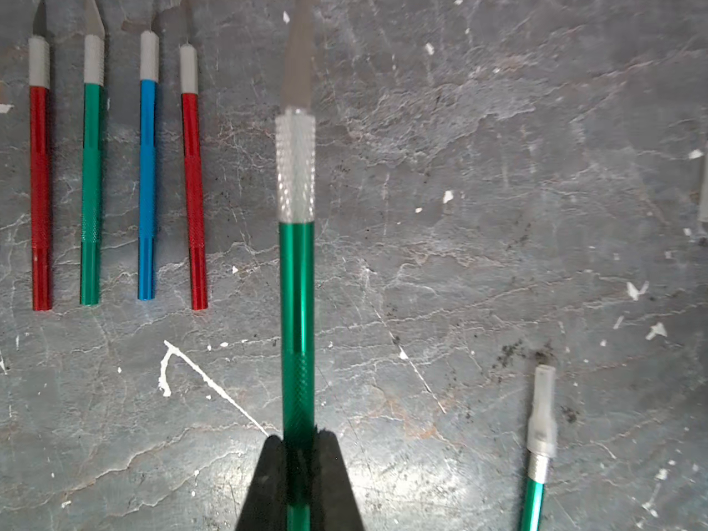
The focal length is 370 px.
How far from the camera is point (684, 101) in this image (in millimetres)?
221

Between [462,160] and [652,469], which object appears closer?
[462,160]

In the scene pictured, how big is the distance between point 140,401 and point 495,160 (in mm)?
208

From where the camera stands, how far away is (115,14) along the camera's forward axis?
0.16 m

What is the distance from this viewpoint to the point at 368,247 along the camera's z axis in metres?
0.19

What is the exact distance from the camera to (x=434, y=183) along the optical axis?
0.19 metres

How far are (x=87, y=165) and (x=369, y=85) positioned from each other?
0.450 feet

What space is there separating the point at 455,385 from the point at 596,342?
0.08m

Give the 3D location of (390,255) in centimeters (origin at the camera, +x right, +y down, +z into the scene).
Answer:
(1.7, -0.5, 19.1)

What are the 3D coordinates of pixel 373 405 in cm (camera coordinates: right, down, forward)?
(0.8, 6.6, 19.3)

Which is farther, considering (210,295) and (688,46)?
(688,46)

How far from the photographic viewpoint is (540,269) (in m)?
0.21

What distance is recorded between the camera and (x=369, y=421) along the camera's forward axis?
0.634 ft

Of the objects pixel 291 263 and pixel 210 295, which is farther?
pixel 210 295

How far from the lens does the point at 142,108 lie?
0.510 ft

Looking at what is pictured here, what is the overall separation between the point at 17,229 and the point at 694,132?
0.34 m

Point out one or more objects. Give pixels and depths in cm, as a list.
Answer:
- green carving knife (297, 279): 7.9 cm

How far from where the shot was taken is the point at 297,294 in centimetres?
8.0
